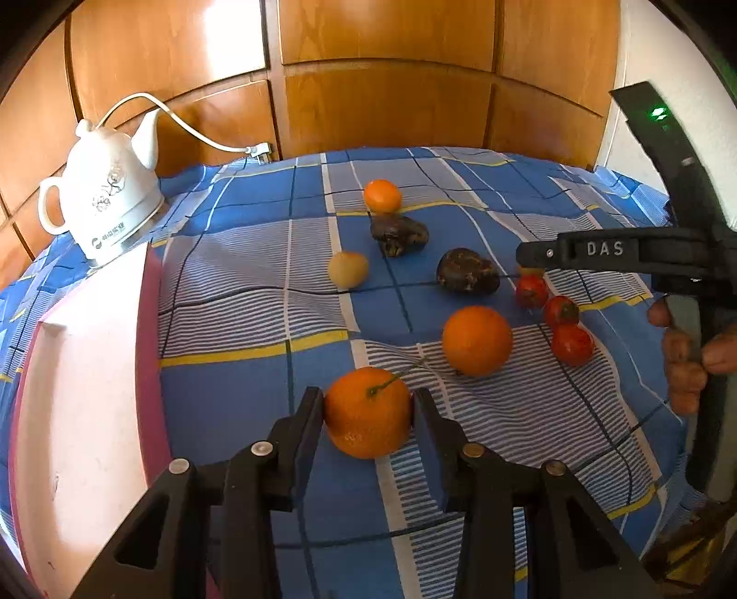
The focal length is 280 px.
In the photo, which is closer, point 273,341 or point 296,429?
point 296,429

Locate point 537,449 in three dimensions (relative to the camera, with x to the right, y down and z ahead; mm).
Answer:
(89, 66, 116)

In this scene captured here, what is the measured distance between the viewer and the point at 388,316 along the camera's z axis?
0.597 ft

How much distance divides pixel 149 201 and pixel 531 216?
48.1 centimetres

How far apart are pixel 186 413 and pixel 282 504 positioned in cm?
10.4

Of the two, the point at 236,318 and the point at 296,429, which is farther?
the point at 236,318

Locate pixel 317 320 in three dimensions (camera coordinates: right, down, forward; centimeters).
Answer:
(-3.1, 0.0, 17.7)

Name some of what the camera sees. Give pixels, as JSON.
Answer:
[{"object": "pink tray", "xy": [83, 391]}]

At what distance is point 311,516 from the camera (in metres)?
0.102

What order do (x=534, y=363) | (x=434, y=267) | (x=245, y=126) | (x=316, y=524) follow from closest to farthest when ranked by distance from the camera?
(x=316, y=524) → (x=534, y=363) → (x=434, y=267) → (x=245, y=126)

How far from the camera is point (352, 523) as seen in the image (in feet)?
0.328

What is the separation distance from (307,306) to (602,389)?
20.8 centimetres

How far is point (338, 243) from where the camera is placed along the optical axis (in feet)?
0.766

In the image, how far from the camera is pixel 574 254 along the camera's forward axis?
0.103 meters

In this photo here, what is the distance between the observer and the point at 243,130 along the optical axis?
0.354 m

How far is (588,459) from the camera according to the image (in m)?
0.104

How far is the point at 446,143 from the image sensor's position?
0.438m

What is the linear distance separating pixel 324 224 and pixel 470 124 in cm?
39.6
